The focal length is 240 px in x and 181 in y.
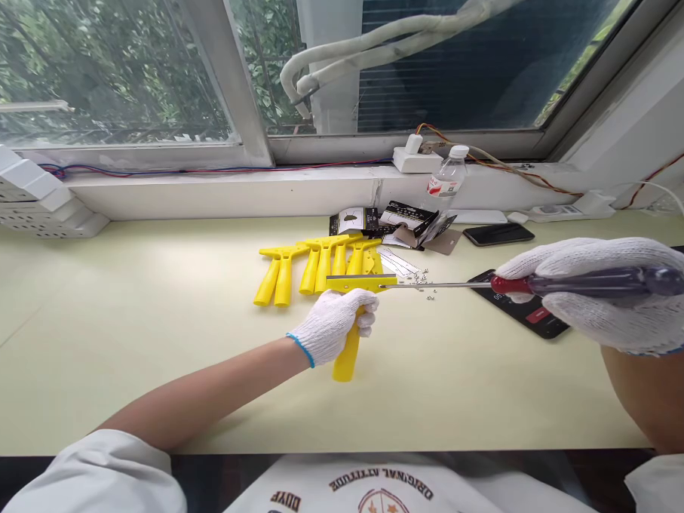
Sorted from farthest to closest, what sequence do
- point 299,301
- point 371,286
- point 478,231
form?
point 478,231
point 299,301
point 371,286

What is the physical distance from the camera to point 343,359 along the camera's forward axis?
31.8 centimetres

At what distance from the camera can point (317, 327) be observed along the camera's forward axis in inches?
10.59

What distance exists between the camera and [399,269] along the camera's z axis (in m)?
0.503

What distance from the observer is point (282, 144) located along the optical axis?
57.9 cm

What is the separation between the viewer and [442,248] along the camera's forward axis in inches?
21.88

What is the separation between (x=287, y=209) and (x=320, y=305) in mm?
404

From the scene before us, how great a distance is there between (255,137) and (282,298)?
462 mm

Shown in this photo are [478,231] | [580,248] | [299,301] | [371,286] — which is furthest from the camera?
[478,231]

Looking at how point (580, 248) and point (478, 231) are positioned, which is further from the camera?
point (478, 231)

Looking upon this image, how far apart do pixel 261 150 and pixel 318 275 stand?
15.82 inches

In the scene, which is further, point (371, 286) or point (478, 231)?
point (478, 231)

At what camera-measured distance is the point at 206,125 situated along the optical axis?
1.697ft

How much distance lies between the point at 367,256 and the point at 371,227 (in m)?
0.097

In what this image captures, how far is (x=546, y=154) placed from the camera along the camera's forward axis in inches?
24.34

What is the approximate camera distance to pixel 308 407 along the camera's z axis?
0.323m

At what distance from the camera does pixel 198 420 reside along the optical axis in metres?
0.260

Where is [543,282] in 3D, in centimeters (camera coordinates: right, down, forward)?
(14.0, 2.4, 16.8)

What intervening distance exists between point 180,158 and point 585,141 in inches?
36.04

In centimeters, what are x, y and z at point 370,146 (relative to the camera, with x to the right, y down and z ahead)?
(6.9, -35.2, 59.3)

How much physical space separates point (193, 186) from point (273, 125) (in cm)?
73.6

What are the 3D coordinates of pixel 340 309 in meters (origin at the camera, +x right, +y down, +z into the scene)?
(-0.002, 0.083, 0.281)
